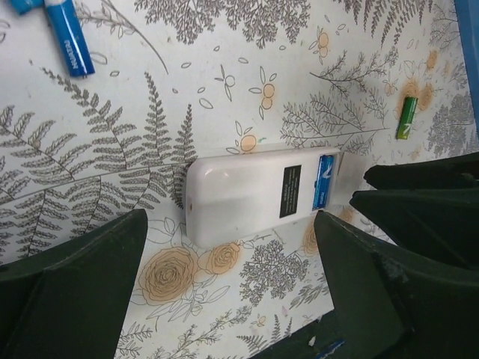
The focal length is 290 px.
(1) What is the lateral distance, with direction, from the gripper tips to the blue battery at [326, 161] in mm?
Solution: 72 mm right
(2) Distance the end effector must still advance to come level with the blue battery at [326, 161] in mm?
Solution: roughly 75 mm
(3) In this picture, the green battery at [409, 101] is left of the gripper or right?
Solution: right
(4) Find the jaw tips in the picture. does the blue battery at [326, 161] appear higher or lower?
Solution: higher
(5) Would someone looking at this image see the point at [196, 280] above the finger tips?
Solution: no
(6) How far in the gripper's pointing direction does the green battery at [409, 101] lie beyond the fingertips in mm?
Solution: roughly 172 mm
